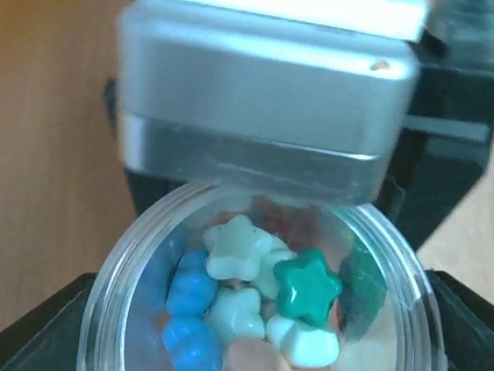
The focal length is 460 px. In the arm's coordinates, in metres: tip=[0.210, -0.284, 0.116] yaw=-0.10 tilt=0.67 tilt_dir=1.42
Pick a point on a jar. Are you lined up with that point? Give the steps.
Jar: pixel (407, 356)
Where the gripper would land if it went straight down: (259, 283)
Offset right in the image ≈ 0.027 m
Offset up in the image ≈ -0.009 m
Image right, in the arm's axes = (cos(yaw), sin(yaw)) = (cos(-0.10), sin(-0.10)) = (0.995, -0.100)
Image up, in the arm's axes = (-sin(yaw), cos(yaw)) = (0.100, 0.995)
Move = offset right × image right + offset up × image up = 0.027 × (0.995, -0.100) + (-0.009) × (0.100, 0.995) = (0.026, -0.012) m
Goal = tip + move = (0.210, -0.284) + (0.026, -0.012) = (0.236, -0.296) m
Distance to move = √(0.026² + (-0.012)²) = 0.029 m
Lined up (within 0.02 m)? 0.029 ≥ 0.02, so no
